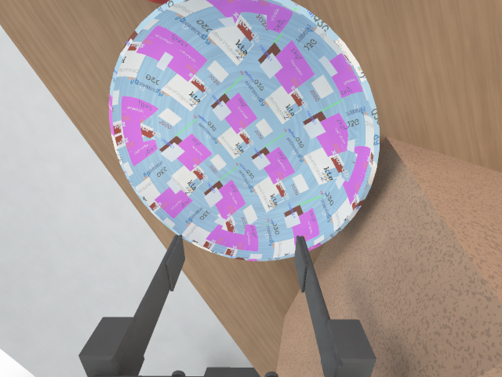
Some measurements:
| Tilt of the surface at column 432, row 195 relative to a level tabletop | 90 deg |
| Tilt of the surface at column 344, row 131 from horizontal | 41 deg |
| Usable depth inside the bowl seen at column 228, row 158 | 2.6 inches |
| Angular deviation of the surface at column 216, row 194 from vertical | 59 deg |
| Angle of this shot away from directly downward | 32 deg |
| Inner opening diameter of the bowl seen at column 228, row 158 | 8.7 inches |
